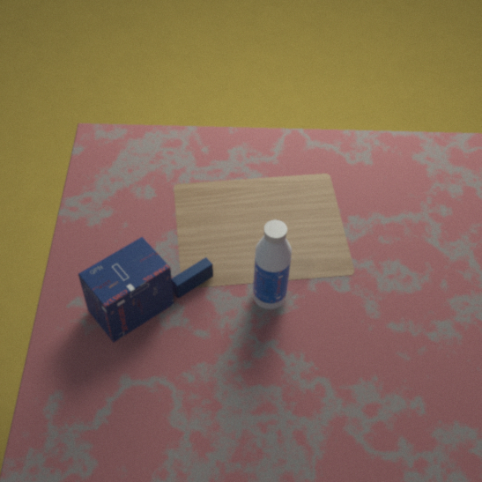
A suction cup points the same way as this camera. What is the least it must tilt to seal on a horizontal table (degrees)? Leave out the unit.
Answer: 38
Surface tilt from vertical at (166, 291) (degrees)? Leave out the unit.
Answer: 0
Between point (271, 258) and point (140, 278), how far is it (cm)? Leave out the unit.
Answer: 17.7
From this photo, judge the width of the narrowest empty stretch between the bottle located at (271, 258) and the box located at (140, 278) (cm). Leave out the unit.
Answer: 11.6
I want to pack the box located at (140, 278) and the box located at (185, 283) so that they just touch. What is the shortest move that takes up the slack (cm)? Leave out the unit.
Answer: 1.0
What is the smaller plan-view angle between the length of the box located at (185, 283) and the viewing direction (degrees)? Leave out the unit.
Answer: 50
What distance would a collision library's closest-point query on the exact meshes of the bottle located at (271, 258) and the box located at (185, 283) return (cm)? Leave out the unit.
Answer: 6.5
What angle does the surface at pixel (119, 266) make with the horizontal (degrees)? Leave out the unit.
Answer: 0
